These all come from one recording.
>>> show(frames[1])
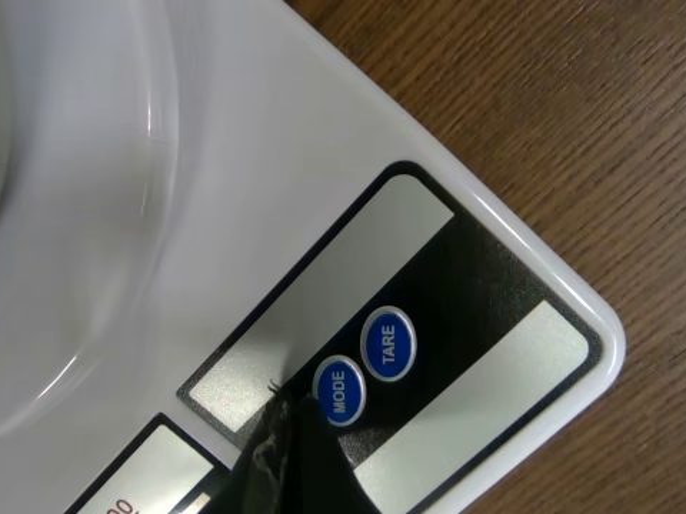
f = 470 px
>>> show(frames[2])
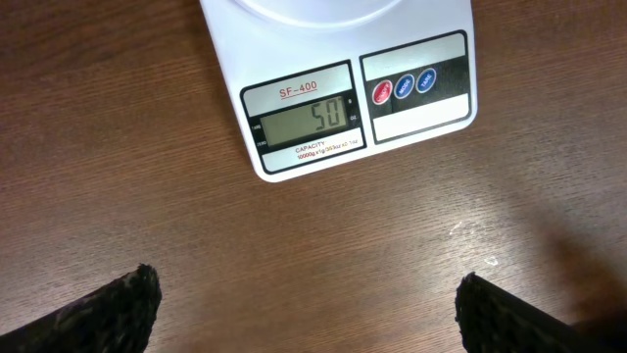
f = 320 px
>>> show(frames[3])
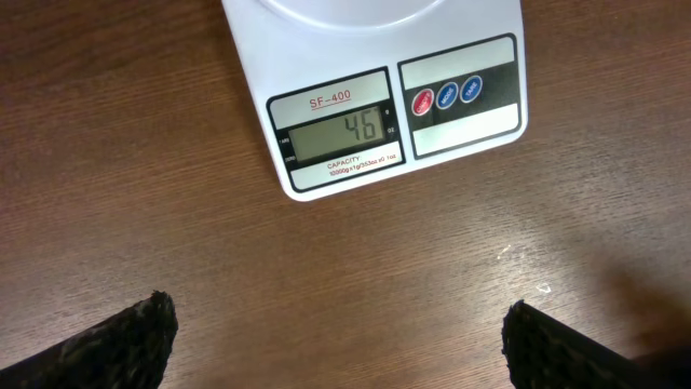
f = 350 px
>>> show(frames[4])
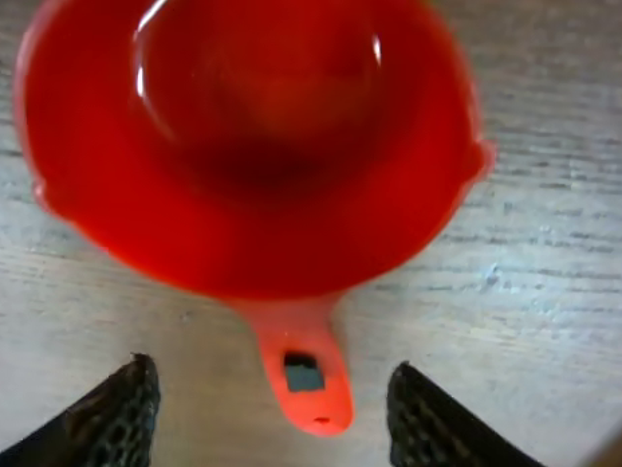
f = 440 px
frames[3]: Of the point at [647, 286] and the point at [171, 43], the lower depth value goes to the point at [171, 43].
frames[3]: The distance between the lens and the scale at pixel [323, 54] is 18.2 cm.
